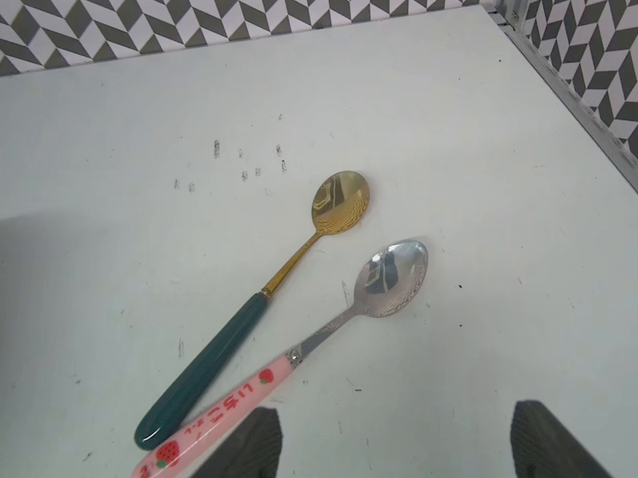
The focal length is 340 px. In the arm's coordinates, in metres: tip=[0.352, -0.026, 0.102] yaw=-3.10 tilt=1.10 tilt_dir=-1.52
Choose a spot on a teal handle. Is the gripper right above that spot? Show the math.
Teal handle: pixel (172, 406)
Spot straight below the gripper: (379, 447)
Gap right in the image ≈ -0.108 m
Gap up in the image ≈ 0.016 m
Image right, in the arm's axes = (cos(yaw), sin(yaw)) = (cos(-3.10), sin(-3.10)) = (-0.999, -0.042)
Image up, in the arm's axes = (-sin(yaw), cos(yaw)) = (0.042, -0.999)
Move = gap right × image right + gap up × image up = -0.108 × (-0.999, -0.042) + 0.016 × (0.042, -0.999) = (0.109, -0.011) m
New position = tip + move = (0.352, -0.026) + (0.109, -0.011) = (0.461, -0.037) m
Length of the move = √(0.109² + (-0.011)²) = 0.110 m
Lined up (within 0.02 m)? 0.110 ≥ 0.02, so no
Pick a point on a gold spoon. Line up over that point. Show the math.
Gold spoon: pixel (340, 200)
Spot straight below the gripper: (379, 447)
Gap right in the image ≈ -0.026 m
Gap up in the image ≈ 0.141 m
Image right, in the arm's axes = (cos(yaw), sin(yaw)) = (cos(-3.10), sin(-3.10)) = (-0.999, -0.042)
Image up, in the arm's axes = (-sin(yaw), cos(yaw)) = (0.042, -0.999)
Move = gap right × image right + gap up × image up = -0.026 × (-0.999, -0.042) + 0.141 × (0.042, -0.999) = (0.032, -0.140) m
New position = tip + move = (0.352, -0.026) + (0.032, -0.140) = (0.384, -0.166) m
Length of the move = √(0.032² + (-0.140)²) = 0.144 m
Lined up already (within 0.02 m)? 0.144 ≥ 0.02, so no
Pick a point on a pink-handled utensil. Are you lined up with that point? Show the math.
Pink-handled utensil: pixel (391, 276)
Spot straight below the gripper: (379, 447)
Gap right in the image ≈ 0.009 m
Gap up in the image ≈ 0.085 m
Image right, in the arm's axes = (cos(yaw), sin(yaw)) = (cos(-3.10), sin(-3.10)) = (-0.999, -0.042)
Image up, in the arm's axes = (-sin(yaw), cos(yaw)) = (0.042, -0.999)
Move = gap right × image right + gap up × image up = 0.009 × (-0.999, -0.042) + 0.085 × (0.042, -0.999) = (-0.005, -0.085) m
New position = tip + move = (0.352, -0.026) + (-0.005, -0.085) = (0.347, -0.111) m
Length of the move = √((-0.005)² + (-0.085)²) = 0.085 m
Lined up (within 0.02 m)? 0.085 ≥ 0.02, so no
